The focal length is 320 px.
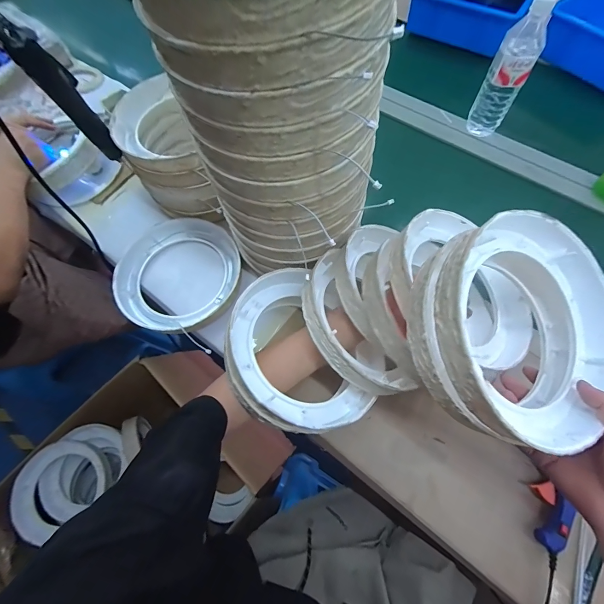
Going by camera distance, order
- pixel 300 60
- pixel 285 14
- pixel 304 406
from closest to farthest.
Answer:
pixel 285 14 < pixel 300 60 < pixel 304 406

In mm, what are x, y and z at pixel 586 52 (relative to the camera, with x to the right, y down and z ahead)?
(658, -576, 729)

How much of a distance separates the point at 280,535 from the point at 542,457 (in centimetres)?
41.1

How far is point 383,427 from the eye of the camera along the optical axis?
18.00 inches

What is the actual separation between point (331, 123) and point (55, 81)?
43.5 cm

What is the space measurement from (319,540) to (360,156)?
1.869ft

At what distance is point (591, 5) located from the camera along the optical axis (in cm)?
79.2

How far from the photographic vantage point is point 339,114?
0.280 meters

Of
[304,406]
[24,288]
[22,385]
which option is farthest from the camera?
[22,385]

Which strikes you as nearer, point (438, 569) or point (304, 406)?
point (304, 406)

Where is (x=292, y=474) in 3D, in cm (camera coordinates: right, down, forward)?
(-3.1, 56.1, 102.4)

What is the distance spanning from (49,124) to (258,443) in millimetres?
873

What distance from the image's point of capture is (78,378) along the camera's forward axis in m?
1.268

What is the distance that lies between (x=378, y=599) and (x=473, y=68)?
3.961 ft

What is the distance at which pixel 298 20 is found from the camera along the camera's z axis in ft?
0.675

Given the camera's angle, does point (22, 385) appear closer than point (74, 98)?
No

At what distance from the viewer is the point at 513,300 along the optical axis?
17.89 inches

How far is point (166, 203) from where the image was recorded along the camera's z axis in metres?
0.564

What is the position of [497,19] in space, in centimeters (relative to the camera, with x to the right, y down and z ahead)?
(47.4, -68.3, 76.3)

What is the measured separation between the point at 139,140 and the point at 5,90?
1.722 feet

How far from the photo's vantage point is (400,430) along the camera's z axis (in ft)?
1.477

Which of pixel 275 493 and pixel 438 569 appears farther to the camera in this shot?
pixel 275 493

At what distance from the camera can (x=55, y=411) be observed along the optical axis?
1257mm
